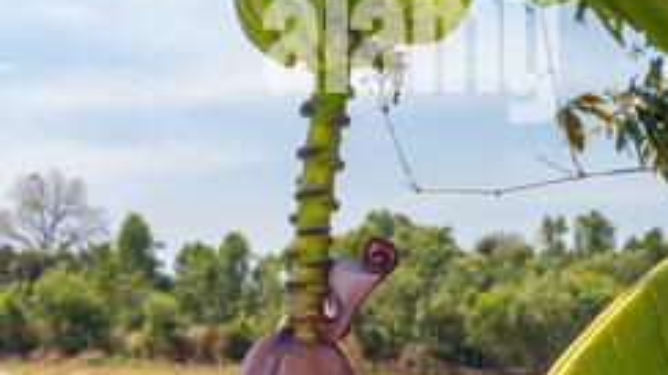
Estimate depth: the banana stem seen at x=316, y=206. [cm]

236.0 centimeters

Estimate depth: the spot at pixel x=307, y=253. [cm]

236.4 centimeters

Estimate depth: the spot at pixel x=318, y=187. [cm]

236.4 centimeters

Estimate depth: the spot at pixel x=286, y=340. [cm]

232.9 centimeters

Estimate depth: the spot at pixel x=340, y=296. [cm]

233.9 centimeters

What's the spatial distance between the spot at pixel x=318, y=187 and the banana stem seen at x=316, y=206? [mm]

20 millimeters

